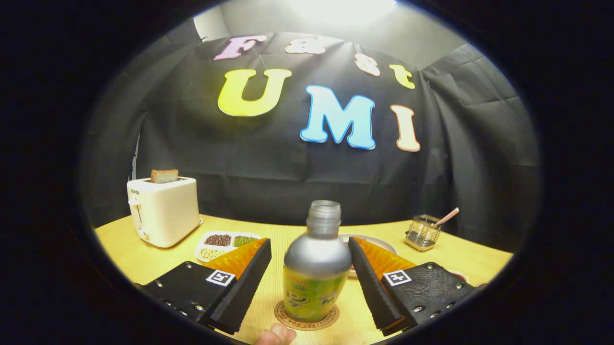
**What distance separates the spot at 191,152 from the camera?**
47.4 cm.

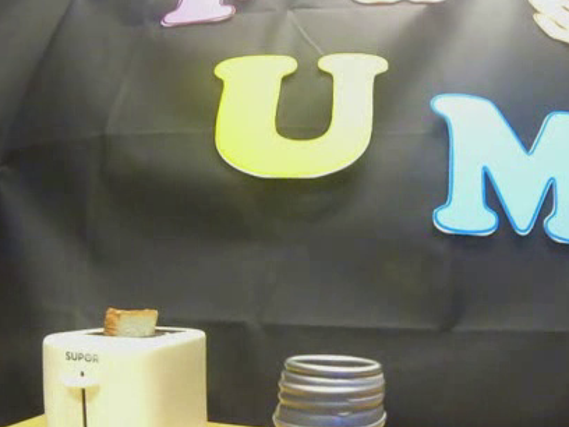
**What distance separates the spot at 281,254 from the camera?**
69.4 cm.

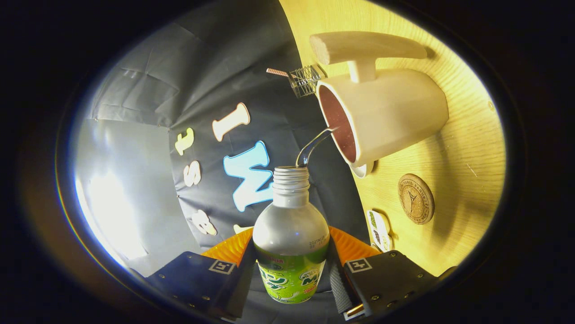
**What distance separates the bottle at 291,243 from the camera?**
8.9 cm.

